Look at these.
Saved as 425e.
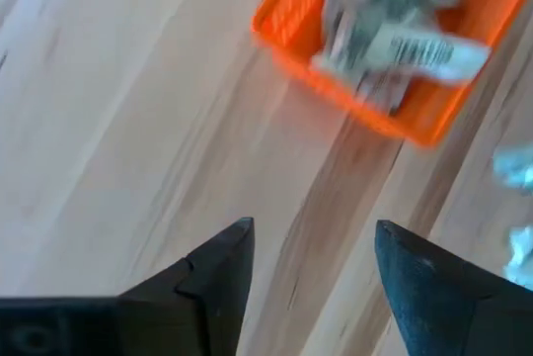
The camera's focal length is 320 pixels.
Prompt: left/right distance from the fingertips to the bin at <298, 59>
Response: 0.006 m to the left.

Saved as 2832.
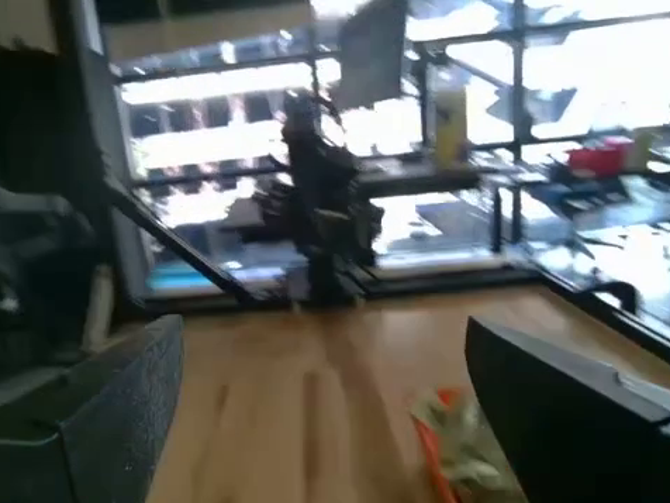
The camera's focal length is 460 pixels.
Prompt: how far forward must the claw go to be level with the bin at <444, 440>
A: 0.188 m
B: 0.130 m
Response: A

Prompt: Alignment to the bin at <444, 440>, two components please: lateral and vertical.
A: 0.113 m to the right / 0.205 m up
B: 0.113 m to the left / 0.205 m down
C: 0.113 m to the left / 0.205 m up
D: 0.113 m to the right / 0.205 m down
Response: D

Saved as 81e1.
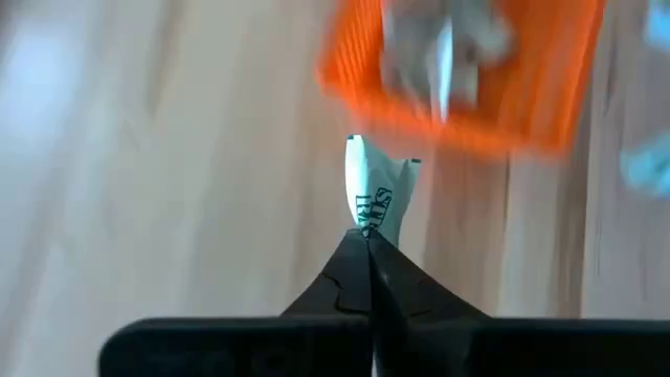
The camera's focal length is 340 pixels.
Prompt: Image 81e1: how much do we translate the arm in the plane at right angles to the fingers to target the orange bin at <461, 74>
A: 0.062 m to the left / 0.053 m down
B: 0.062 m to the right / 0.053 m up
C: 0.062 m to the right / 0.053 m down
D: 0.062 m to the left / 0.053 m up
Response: B

